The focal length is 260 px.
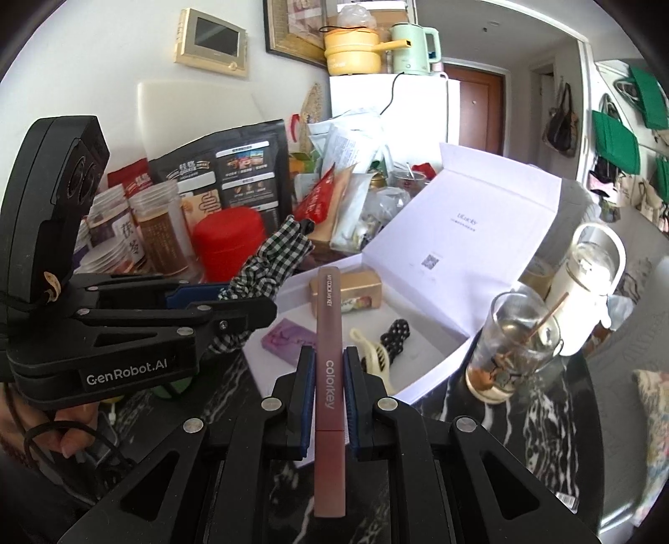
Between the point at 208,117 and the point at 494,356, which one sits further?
the point at 208,117

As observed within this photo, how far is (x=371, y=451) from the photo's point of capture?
0.061 meters

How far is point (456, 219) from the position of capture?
336mm

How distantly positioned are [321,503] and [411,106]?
3.494 ft

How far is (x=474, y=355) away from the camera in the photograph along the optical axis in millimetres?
250

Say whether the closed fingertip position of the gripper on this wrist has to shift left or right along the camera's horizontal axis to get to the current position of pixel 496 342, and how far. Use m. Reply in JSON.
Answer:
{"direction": "right", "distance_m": 0.157}

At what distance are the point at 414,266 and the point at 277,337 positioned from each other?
0.677ft

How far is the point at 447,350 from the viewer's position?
11.55 inches

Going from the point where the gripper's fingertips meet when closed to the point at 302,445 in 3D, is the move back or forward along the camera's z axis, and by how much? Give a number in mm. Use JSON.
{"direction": "back", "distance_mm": 67}

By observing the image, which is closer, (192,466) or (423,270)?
(192,466)

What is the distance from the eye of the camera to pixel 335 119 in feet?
1.754

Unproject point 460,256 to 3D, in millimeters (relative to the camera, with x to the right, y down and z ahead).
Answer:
(172, -38, 305)

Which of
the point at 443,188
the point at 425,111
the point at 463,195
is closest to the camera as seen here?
the point at 463,195

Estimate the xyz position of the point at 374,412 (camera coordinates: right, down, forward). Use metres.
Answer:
(0.014, 0.039, 0.072)

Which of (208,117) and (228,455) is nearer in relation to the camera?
(228,455)

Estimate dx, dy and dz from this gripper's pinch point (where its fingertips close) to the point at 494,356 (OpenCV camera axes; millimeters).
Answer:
(160, 32, 77)

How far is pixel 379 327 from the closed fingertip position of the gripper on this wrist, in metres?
0.234

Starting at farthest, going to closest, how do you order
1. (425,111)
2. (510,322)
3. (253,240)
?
(425,111)
(253,240)
(510,322)

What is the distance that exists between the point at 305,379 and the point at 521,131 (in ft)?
11.860

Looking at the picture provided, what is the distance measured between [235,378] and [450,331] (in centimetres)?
27.2

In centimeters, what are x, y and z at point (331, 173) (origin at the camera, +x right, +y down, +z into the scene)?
(0.5, -21.1, 45.4)

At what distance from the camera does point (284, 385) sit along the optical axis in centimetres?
9.0

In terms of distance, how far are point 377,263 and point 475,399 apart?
23.6 cm

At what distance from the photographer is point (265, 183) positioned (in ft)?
1.256

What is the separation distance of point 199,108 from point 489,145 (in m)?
3.889

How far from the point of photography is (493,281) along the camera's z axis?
0.865 ft

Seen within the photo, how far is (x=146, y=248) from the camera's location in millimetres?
247
